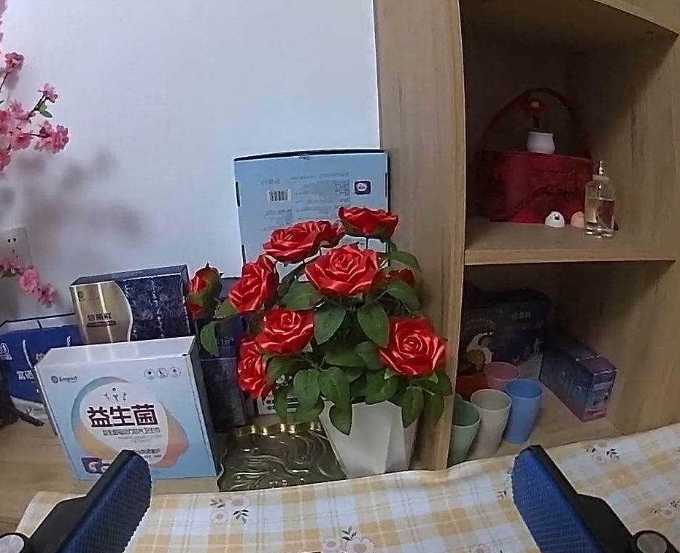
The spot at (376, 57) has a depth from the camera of 0.817 m.
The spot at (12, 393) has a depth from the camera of 0.798 m.
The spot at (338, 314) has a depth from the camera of 0.489 m.
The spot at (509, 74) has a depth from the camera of 0.831 m.
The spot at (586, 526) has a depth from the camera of 0.070 m.
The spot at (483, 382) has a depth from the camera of 0.792 m.
